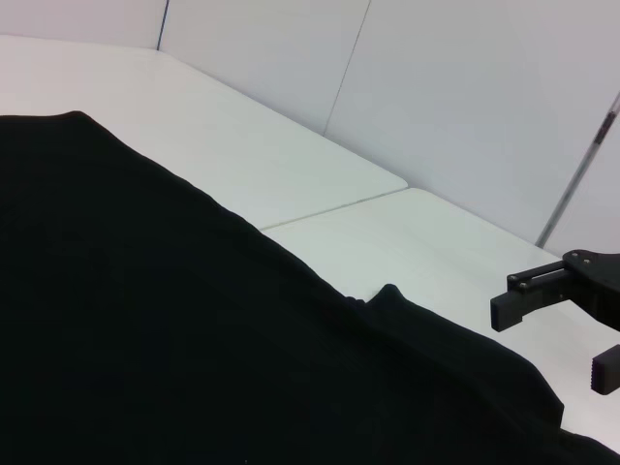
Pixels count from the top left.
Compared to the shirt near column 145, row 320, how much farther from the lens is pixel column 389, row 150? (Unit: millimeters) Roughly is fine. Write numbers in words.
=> Five hundred thirty millimetres
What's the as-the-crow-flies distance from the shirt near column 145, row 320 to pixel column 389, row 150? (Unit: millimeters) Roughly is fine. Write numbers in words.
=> Six hundred fourteen millimetres
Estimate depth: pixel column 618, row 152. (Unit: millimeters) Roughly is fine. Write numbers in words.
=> Seven hundred fifty-eight millimetres
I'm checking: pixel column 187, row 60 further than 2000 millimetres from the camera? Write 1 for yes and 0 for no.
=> 0
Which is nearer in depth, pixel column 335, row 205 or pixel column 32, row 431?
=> Pixel column 32, row 431
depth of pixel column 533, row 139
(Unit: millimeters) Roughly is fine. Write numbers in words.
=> Eight hundred eighteen millimetres
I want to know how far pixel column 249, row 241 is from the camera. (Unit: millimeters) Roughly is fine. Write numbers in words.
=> Five hundred forty-five millimetres
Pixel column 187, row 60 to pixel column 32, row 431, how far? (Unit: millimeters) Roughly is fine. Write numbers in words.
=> Eight hundred ninety-eight millimetres
